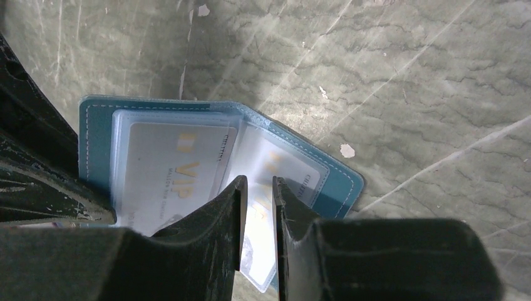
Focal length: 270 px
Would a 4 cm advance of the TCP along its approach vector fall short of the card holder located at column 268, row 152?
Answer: no
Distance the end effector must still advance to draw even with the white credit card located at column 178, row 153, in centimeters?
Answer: 0.6
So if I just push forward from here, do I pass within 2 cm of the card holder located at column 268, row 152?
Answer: yes
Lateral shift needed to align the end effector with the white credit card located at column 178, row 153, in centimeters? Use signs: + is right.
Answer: -4.2
